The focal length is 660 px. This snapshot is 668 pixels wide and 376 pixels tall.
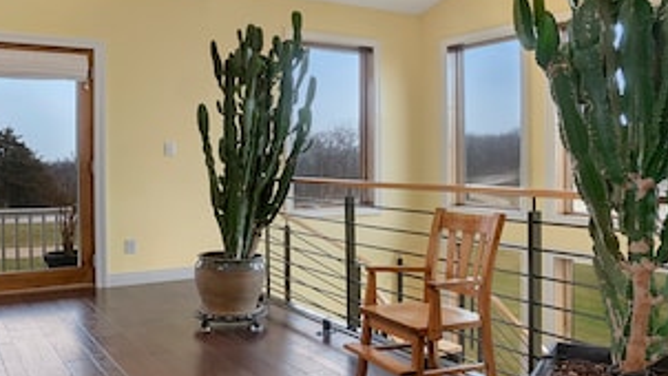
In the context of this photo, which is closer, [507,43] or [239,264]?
[239,264]

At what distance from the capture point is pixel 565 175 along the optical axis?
5.42m

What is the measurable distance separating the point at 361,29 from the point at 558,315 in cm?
308

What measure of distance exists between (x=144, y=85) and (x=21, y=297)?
1.83 m

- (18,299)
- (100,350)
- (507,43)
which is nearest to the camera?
(100,350)

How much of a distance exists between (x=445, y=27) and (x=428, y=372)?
4.71 meters

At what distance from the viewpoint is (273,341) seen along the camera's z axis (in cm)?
366

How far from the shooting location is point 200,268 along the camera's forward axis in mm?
3961

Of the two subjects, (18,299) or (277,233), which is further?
(277,233)

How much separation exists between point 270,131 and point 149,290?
1806 millimetres

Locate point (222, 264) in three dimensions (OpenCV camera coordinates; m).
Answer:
(-0.66, 0.44, 3.88)

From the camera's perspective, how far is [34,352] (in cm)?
343

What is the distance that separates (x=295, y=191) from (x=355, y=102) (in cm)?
107

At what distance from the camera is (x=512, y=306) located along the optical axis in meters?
6.39

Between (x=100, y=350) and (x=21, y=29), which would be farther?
(x=21, y=29)

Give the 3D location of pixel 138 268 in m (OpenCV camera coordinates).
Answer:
(-1.56, 0.63, 5.23)

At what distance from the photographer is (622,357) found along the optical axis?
6.36 feet

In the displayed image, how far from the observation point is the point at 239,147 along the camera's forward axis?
13.0ft

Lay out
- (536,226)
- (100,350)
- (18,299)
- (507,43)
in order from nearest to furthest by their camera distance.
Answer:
(536,226)
(100,350)
(18,299)
(507,43)

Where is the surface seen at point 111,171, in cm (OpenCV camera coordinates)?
(-174, -13, 509)

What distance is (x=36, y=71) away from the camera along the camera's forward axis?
482cm

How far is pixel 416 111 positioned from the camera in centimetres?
665

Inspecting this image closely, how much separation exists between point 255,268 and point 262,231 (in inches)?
12.0
